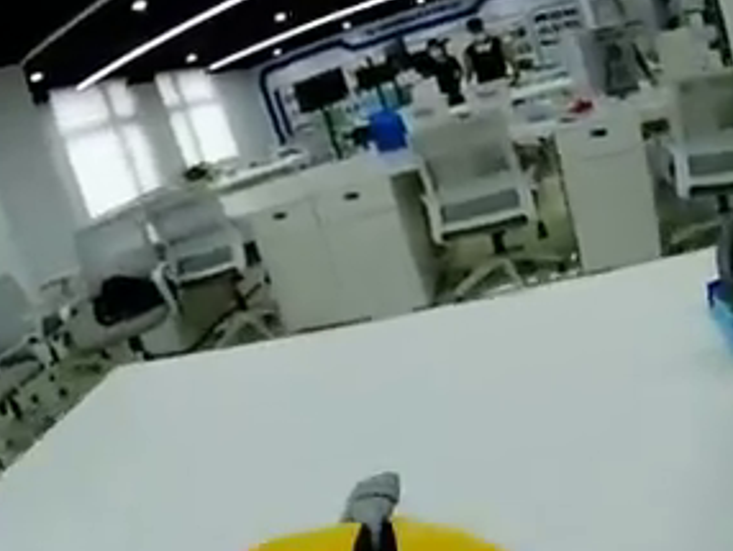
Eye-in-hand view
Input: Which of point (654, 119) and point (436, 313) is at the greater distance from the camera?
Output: Point (654, 119).
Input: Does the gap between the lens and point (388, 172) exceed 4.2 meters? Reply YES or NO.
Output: NO.
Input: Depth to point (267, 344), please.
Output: 0.99 meters.
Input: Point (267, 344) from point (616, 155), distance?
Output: 1.90 meters.
